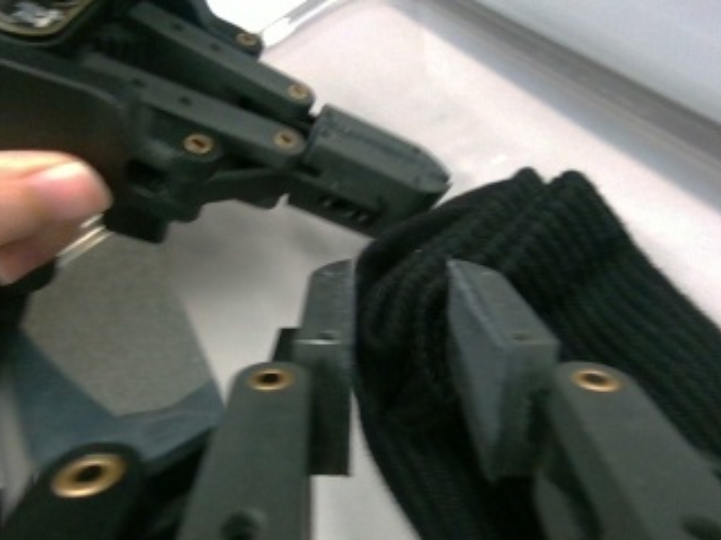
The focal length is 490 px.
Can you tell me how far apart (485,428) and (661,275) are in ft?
0.19

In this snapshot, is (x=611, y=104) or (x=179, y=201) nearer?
(x=179, y=201)

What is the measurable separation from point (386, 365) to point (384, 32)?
0.17 m

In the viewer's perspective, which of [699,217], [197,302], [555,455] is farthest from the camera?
[197,302]

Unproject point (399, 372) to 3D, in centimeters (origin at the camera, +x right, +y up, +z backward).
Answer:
(0.8, -2.1, -10.1)

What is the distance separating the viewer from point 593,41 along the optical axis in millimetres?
168

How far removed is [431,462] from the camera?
9.5 cm

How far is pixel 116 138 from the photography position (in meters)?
0.10

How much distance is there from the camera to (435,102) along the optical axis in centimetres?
19.0

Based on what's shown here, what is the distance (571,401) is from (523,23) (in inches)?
6.93

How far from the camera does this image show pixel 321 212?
0.13 metres

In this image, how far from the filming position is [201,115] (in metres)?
0.11

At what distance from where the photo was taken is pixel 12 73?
8.8cm

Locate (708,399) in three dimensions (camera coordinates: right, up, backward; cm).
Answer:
(6.5, -2.4, -9.1)

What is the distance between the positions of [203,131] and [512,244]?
7.1 cm

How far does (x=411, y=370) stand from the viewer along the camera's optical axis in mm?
99

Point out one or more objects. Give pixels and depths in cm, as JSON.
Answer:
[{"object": "sock", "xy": [604, 293], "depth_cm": 10.6}]

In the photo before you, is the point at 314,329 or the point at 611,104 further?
the point at 611,104
